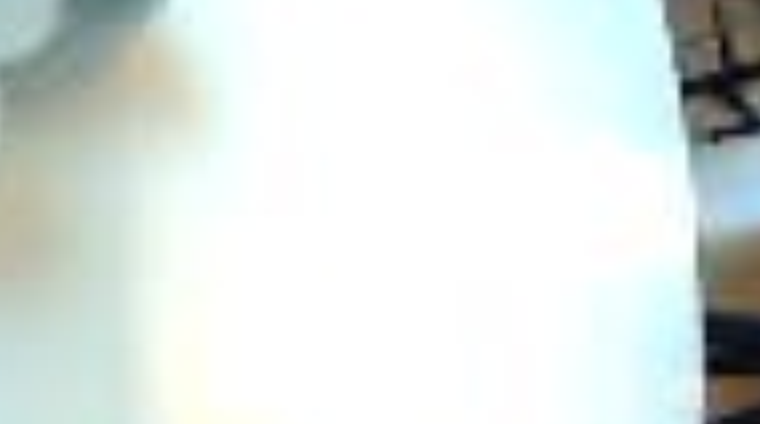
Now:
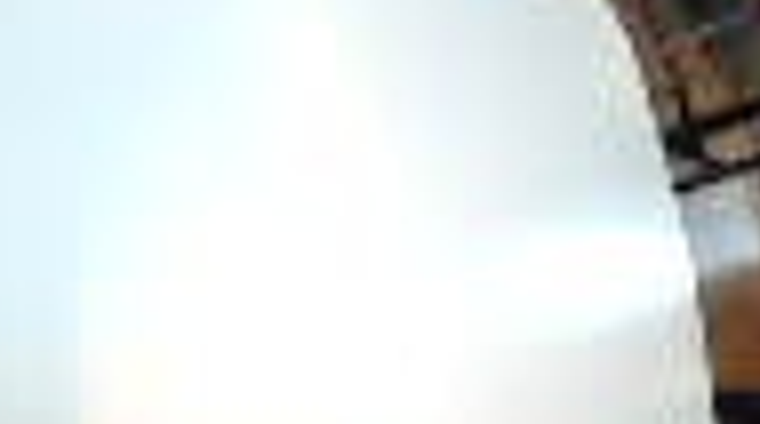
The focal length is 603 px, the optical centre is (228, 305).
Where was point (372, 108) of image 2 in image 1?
out of view
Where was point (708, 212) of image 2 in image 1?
[738, 163]
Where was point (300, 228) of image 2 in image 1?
[236, 37]
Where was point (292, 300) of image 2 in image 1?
[218, 104]
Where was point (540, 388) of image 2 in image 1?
[499, 249]
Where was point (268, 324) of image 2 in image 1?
[189, 123]
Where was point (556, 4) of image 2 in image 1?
out of view
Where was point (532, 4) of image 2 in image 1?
out of view
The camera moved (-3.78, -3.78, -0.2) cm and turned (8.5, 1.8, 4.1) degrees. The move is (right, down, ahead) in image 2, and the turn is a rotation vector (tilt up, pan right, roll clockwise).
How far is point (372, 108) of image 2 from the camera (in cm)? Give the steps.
Same point in image 1: out of view, so can't triangulate
Estimated depth ≈ 26.3 cm
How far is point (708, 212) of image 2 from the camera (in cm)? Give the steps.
Same point in image 1: (738, 163)
Lens distortion: too large to triangulate
Estimated depth ≈ 218.3 cm
